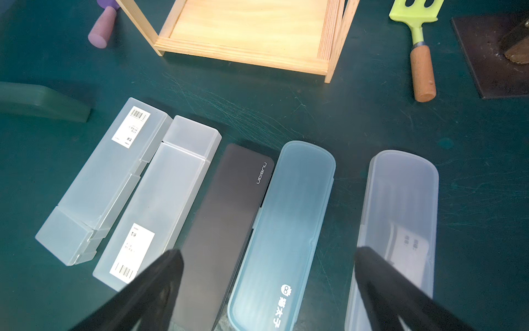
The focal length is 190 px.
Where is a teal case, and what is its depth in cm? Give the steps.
Location: (269, 288)
Endpoints: (253, 230), (315, 250)
Size in pixels = √((315 - 253)² + (250 - 230)²) = 65 px
Physical size ≈ 7.6 cm
Distance = focal length · physical size / size in pixels = 190 · 7.6 / 65 = 22.2 cm
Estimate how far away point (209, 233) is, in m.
0.227
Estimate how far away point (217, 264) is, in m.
0.216
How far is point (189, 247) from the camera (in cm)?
22.4
